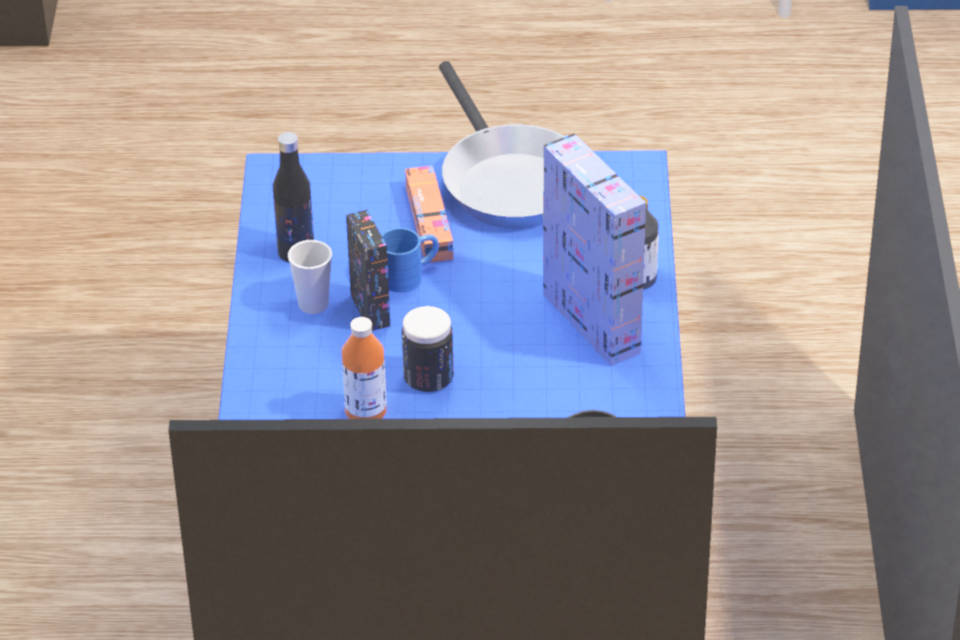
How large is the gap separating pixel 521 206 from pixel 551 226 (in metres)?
0.28

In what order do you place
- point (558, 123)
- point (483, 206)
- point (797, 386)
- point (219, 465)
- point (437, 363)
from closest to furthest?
point (219, 465) < point (437, 363) < point (483, 206) < point (797, 386) < point (558, 123)

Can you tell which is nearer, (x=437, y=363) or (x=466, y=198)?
(x=437, y=363)

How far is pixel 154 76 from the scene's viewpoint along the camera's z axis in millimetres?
5932

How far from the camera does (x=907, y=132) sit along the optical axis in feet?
14.49

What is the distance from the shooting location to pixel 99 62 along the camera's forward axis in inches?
235.10

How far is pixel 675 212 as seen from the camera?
18.298 ft

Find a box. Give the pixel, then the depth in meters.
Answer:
(429, 211), 4.561 meters

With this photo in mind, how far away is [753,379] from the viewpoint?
5216mm

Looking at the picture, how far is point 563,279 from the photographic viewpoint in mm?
4379

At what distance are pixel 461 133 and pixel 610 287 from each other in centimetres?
158.4

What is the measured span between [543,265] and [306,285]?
0.37 meters

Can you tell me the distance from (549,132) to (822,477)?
32.73 inches

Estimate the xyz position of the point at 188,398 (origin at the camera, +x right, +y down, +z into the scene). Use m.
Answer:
(-0.535, 0.144, 5.199)

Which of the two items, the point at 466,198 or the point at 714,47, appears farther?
the point at 714,47

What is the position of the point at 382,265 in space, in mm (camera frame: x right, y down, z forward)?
(-149, -83, 4329)

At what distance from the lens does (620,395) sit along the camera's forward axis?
4294 mm

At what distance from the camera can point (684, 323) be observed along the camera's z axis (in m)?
5.33
